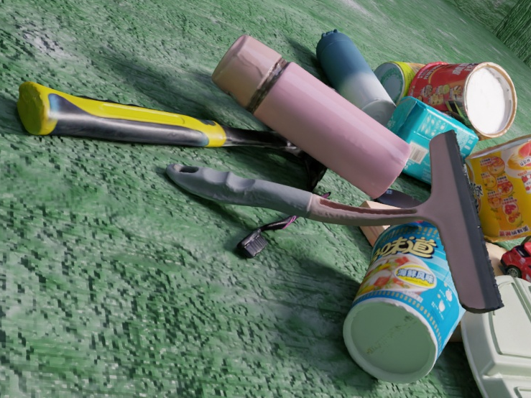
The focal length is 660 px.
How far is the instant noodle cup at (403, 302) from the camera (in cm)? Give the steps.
Opposite edges: (437, 229), (379, 380)
Real size parallel to the image plane ≈ 12.6 cm
Apparent size = √((437 - 379)² + (380 - 229)²) = 162 px
Depth = focal length · real size / apparent size = 660 · 12.6 / 162 = 51.3 cm
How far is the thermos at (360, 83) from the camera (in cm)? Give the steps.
Opposite edges: (322, 34), (385, 126)
Real size parallel to the image plane ≈ 16.2 cm
Apparent size = √((385 - 322)² + (126 - 34)²) = 112 px
Depth = focal length · real size / apparent size = 660 · 16.2 / 112 = 95.5 cm
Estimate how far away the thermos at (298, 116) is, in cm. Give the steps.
Opposite edges: (224, 54), (398, 176)
Real size parallel to the image plane ≈ 20.9 cm
Apparent size = √((398 - 224)² + (176 - 54)²) = 213 px
Depth = focal length · real size / apparent size = 660 · 20.9 / 213 = 64.8 cm
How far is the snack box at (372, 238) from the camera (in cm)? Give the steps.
Opposite edges: (378, 202), (451, 341)
Real size parallel to the image plane ≈ 15.5 cm
Apparent size = √((451 - 378)² + (341 - 202)²) = 157 px
Depth = focal length · real size / apparent size = 660 · 15.5 / 157 = 65.2 cm
